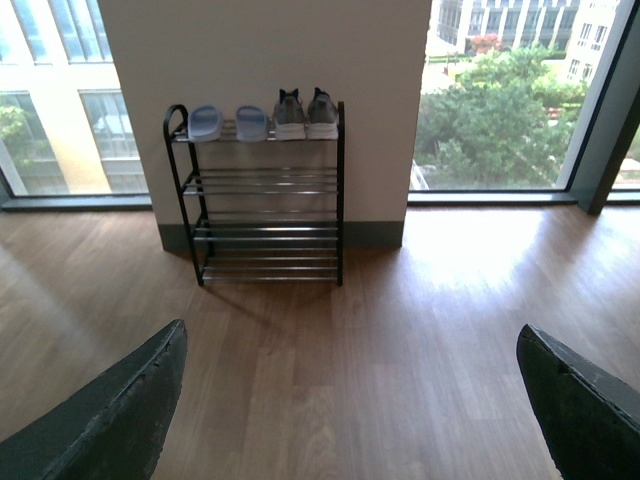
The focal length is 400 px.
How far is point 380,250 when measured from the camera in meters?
1.469

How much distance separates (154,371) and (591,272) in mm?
1594

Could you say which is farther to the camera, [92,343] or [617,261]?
[617,261]

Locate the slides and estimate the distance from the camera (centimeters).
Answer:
[203, 124], 119.3 centimeters

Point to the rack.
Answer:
(262, 195)

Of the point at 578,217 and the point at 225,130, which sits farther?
the point at 578,217

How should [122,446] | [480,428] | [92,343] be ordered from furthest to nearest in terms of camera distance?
[92,343]
[480,428]
[122,446]

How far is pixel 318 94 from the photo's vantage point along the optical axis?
1212 mm

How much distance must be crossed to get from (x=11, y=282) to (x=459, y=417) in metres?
1.470

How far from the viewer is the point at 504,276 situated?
52.54 inches

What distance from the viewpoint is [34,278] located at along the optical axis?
1365 mm

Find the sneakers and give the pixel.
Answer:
(291, 115)

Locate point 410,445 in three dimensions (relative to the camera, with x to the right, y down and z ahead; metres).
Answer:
(0.194, 0.431, 0.849)

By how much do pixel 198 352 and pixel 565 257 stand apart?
1289mm

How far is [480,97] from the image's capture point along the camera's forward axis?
1661mm

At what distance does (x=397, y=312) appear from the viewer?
118.7 cm

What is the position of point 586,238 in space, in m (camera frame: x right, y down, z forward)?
(1.038, -0.025, 1.539)

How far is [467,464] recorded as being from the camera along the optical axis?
0.814 metres

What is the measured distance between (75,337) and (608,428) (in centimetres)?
132.1

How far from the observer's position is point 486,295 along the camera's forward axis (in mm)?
1247
